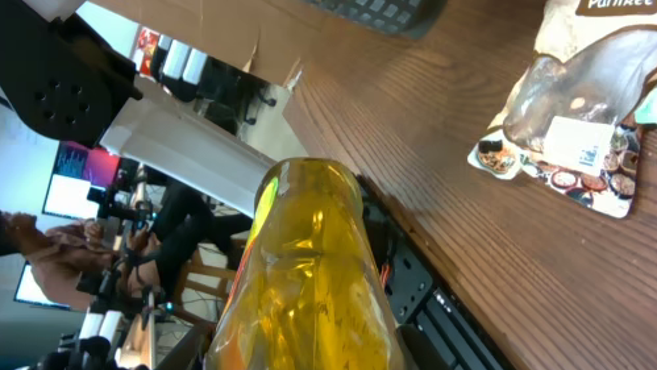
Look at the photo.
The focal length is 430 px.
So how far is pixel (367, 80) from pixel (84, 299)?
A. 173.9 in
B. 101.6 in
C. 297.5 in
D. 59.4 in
D
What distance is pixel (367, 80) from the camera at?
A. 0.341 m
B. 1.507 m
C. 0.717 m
C
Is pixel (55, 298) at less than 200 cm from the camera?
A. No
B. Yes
B
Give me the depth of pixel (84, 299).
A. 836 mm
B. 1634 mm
B
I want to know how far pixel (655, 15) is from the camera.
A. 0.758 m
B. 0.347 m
B
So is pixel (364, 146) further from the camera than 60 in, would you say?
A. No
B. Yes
A
